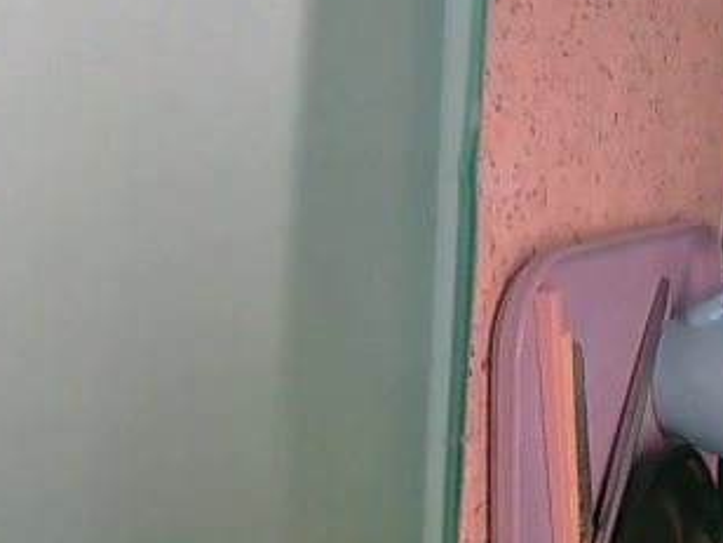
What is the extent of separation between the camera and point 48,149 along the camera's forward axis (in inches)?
5.63

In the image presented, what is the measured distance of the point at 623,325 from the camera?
1.243 feet

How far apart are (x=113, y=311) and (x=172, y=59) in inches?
1.46

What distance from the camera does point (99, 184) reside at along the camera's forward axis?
13.9cm

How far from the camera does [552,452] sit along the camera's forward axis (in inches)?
12.90

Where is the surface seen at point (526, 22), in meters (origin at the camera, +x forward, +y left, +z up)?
(0.305, -0.055, 0.083)

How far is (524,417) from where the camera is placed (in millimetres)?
316

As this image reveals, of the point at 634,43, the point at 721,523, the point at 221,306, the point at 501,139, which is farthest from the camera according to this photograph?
the point at 721,523

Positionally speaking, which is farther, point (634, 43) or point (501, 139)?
point (634, 43)

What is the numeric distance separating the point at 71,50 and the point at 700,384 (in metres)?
0.330

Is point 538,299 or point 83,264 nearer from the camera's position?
point 83,264

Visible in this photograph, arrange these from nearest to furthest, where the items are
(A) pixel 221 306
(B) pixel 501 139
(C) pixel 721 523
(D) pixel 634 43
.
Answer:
(A) pixel 221 306, (B) pixel 501 139, (D) pixel 634 43, (C) pixel 721 523

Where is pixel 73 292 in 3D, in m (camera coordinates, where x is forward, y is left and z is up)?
(0.141, 0.043, -0.003)

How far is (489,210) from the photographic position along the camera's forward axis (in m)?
0.293

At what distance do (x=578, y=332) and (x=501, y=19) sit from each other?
0.119 meters

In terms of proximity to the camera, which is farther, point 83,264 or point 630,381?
point 630,381

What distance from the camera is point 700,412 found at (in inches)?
15.64

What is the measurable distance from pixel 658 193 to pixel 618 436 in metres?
0.113

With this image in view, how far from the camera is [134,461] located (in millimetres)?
134

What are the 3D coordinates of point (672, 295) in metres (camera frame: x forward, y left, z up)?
(0.424, -0.146, -0.011)

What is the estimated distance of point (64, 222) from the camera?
0.142m

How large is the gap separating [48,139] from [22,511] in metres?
0.057

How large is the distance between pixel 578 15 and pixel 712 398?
17.6 centimetres
